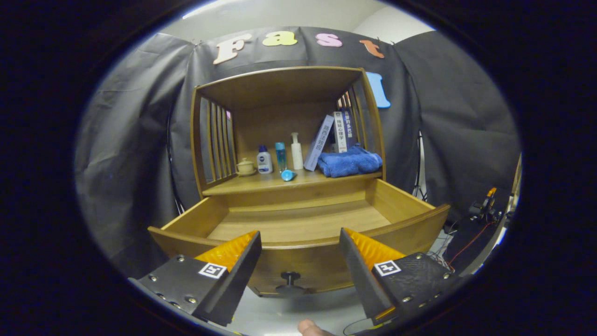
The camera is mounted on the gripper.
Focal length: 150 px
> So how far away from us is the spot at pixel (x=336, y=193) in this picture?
About 19.8 inches.
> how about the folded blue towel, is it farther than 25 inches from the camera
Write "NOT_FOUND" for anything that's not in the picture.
No.
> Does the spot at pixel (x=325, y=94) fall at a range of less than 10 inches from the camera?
No.
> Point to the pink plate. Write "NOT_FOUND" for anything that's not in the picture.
NOT_FOUND
